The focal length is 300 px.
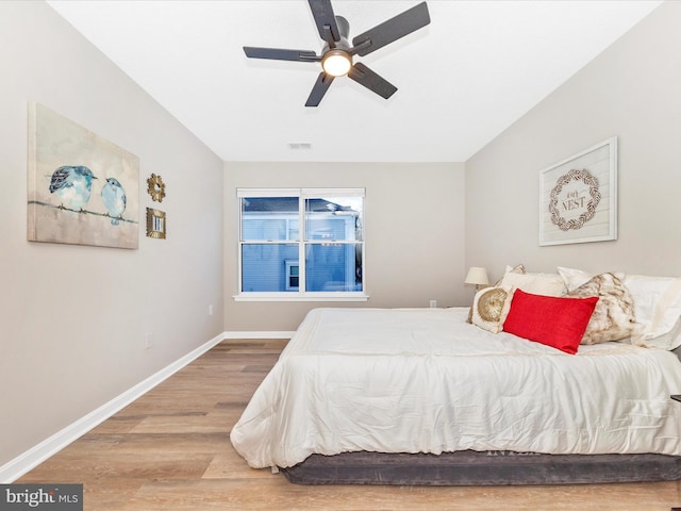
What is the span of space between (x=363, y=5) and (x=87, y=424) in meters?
3.17

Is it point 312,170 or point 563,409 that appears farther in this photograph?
point 312,170

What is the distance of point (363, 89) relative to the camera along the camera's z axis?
255 cm

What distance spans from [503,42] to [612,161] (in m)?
1.07

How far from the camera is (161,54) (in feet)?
7.04

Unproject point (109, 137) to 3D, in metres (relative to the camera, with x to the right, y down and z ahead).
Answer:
(-1.70, -0.86, 2.20)

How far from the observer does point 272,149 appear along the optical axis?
392 cm

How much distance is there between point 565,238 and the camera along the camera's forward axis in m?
2.41

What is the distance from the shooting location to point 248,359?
11.4 feet

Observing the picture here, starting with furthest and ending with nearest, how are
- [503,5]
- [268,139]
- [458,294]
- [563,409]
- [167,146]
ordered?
[458,294], [268,139], [167,146], [503,5], [563,409]

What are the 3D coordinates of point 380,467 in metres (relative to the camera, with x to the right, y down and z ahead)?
(0.20, 1.07, 1.51)

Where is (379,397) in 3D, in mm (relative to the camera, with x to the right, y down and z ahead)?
(192, 702, 1480)

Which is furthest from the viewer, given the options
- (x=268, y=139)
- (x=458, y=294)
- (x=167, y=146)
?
(x=458, y=294)

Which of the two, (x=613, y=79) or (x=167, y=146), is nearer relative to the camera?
(x=613, y=79)

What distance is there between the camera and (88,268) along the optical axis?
6.68 ft

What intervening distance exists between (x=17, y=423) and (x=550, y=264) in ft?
12.3

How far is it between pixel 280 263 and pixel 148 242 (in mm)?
2041

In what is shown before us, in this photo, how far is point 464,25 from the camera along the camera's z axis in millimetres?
1855

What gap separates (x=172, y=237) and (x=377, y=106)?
243 centimetres

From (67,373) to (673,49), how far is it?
403cm

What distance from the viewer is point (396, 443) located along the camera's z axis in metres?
1.47

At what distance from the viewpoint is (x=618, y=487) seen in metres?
1.51

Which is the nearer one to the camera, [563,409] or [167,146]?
[563,409]
